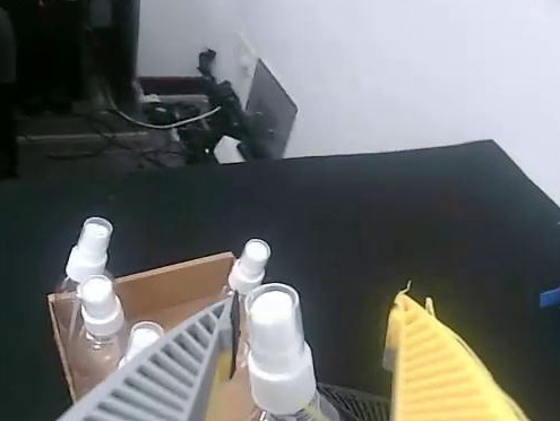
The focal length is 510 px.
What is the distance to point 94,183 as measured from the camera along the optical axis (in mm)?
615

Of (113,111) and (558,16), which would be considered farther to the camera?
(113,111)

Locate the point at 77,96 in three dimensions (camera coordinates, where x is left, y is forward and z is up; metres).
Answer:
(0.696, 1.799, 0.391)

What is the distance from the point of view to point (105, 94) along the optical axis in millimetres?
1833

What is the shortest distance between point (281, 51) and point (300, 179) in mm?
807

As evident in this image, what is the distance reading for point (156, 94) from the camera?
1.863 m

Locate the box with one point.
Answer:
[187,288]

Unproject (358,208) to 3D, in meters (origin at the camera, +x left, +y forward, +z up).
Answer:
(-0.100, 0.660, 0.002)

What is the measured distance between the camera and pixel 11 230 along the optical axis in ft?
1.796

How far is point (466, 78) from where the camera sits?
0.853 metres

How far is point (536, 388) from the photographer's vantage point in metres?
0.509

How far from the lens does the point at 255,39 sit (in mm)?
1503

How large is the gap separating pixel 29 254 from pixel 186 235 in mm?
157

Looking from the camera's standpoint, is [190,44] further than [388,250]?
Yes

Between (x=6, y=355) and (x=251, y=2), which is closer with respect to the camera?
(x=6, y=355)

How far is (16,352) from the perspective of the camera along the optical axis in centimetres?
45.4

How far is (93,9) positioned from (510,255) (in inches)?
58.29

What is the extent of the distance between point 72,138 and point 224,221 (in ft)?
4.337
